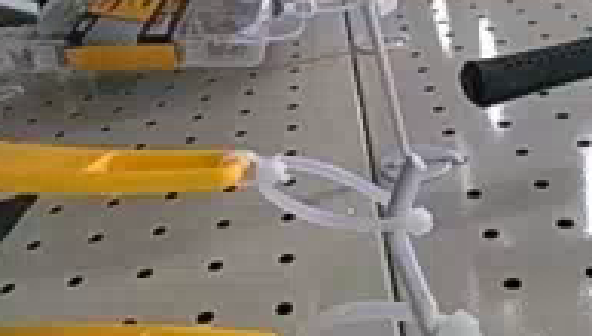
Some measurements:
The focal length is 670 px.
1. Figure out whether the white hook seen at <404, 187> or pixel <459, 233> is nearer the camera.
The white hook seen at <404, 187>, it seems.
